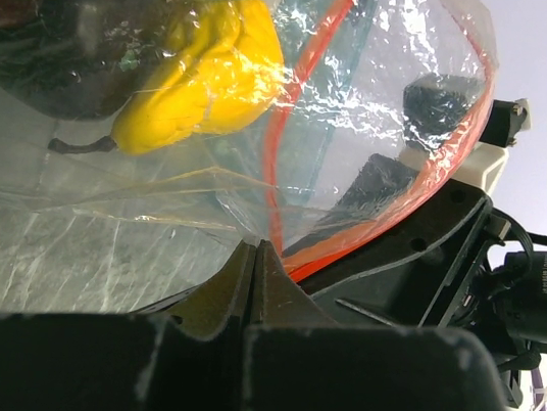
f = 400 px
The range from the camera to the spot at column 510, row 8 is 732mm.
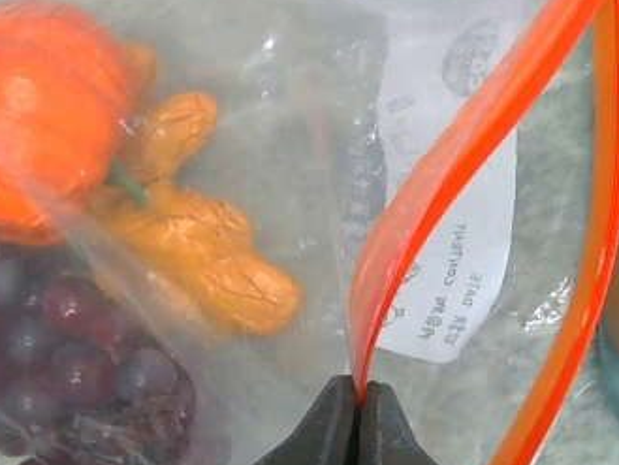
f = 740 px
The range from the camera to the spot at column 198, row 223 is 305mm.
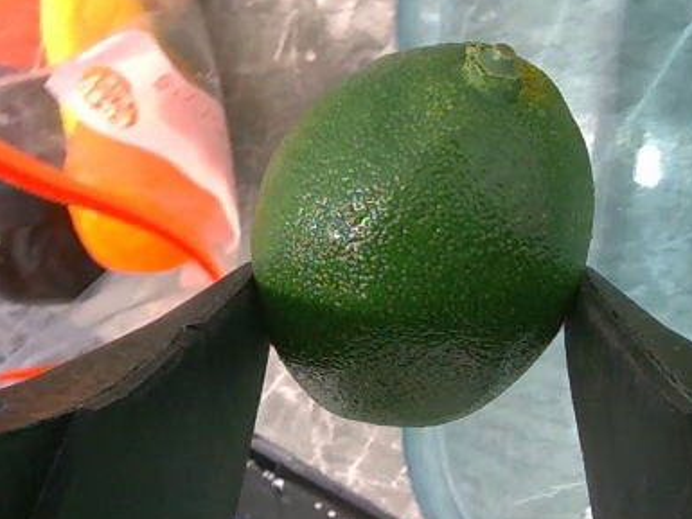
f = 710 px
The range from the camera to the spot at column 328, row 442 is 431mm.
